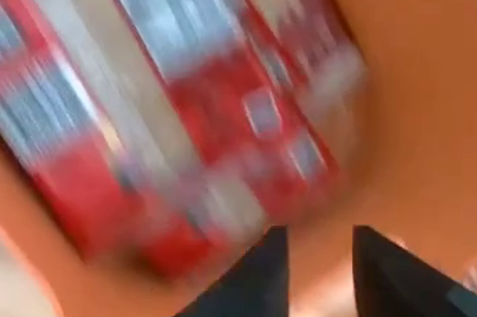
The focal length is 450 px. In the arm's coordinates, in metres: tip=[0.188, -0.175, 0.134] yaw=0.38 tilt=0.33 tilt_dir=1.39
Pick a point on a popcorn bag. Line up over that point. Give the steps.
Popcorn bag: pixel (139, 32)
Where the gripper would land: (260, 183)
Gap right in the image ≈ -0.056 m
Gap up in the image ≈ 0.070 m
Image right, in the arm's axes = (cos(yaw), sin(yaw)) = (cos(0.38), sin(0.38)) = (0.929, 0.371)
Image up, in the arm's axes = (-sin(yaw), cos(yaw)) = (-0.371, 0.929)
Move = gap right × image right + gap up × image up = -0.056 × (0.929, 0.371) + 0.070 × (-0.371, 0.929) = (-0.078, 0.044) m
Goal = tip + move = (0.188, -0.175) + (-0.078, 0.044) = (0.110, -0.131) m
Length of the move = √((-0.078)² + 0.044²) = 0.090 m
Lined up to begin with (within 0.02 m)? 0.090 ≥ 0.02, so no
